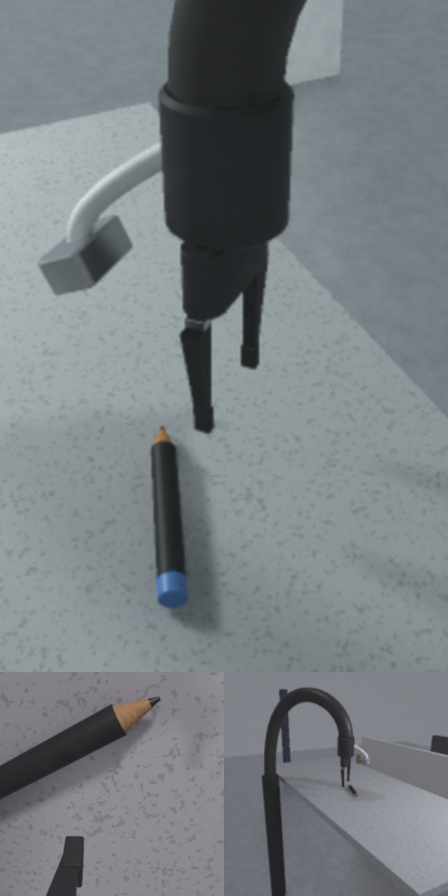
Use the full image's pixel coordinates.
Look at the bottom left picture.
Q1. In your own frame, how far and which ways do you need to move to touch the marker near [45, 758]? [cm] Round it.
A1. left: 5, then up: 2, then forward: 5

